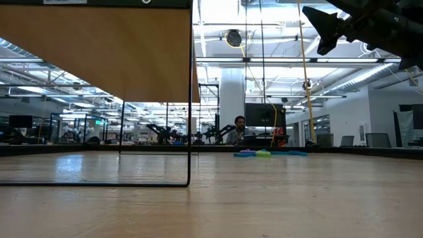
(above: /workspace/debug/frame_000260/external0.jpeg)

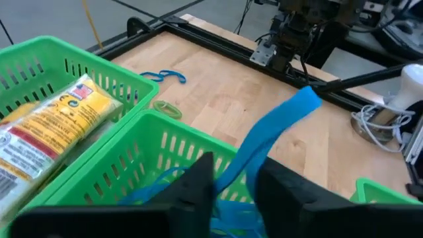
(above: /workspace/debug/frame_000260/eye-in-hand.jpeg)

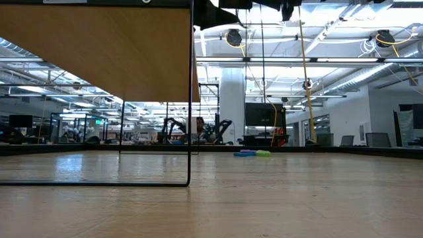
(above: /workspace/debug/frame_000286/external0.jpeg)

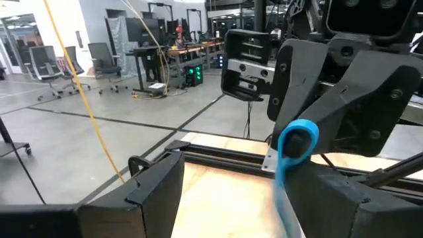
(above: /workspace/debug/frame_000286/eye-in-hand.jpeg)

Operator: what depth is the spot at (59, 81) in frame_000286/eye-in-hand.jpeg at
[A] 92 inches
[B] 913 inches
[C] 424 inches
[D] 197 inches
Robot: [D] 197 inches
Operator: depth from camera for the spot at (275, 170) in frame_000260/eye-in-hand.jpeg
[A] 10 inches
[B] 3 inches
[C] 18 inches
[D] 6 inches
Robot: [B] 3 inches
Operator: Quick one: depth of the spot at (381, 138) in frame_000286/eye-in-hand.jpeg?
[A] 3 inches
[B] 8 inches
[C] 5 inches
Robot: [C] 5 inches
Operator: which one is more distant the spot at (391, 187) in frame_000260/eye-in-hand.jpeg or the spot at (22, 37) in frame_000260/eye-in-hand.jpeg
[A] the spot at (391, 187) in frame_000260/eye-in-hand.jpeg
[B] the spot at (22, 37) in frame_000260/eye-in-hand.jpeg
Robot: [B] the spot at (22, 37) in frame_000260/eye-in-hand.jpeg
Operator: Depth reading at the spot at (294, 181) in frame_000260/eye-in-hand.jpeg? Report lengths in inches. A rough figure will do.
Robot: 3 inches
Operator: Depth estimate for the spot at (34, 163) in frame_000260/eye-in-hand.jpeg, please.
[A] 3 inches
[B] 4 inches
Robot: [B] 4 inches
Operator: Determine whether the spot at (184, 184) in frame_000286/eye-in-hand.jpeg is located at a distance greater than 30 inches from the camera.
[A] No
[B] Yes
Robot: [A] No
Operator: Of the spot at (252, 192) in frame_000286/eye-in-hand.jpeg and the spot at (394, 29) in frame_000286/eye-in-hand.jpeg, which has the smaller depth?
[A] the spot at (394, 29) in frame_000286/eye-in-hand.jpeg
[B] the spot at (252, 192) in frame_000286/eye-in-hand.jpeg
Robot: [A] the spot at (394, 29) in frame_000286/eye-in-hand.jpeg
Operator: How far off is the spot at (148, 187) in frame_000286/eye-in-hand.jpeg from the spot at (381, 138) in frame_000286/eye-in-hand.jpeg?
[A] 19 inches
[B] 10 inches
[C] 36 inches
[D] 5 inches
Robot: [D] 5 inches
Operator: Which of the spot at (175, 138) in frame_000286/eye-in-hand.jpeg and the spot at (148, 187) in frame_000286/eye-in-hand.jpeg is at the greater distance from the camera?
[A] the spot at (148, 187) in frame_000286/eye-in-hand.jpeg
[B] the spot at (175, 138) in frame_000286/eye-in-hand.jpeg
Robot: [B] the spot at (175, 138) in frame_000286/eye-in-hand.jpeg
